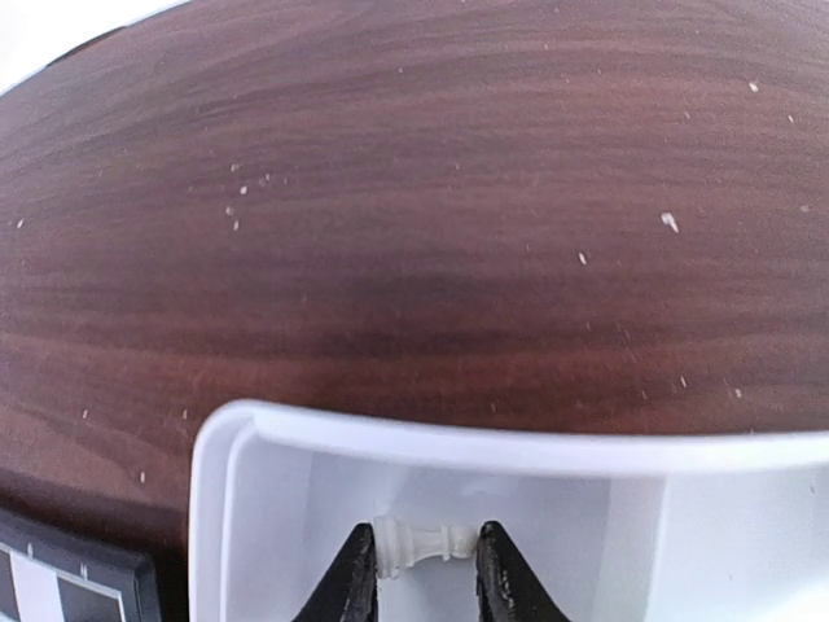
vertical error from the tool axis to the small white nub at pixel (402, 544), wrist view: down by 0.6 centimeters
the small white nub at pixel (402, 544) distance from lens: 9.8 centimeters
